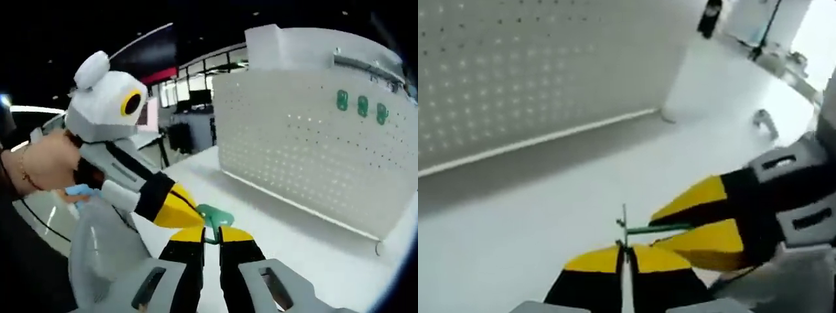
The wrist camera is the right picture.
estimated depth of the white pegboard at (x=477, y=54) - 0.236 m
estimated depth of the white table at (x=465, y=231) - 0.263 m
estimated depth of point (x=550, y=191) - 0.356 m
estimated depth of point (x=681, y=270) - 0.079 m
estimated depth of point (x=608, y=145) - 0.468 m
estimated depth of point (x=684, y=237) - 0.113 m
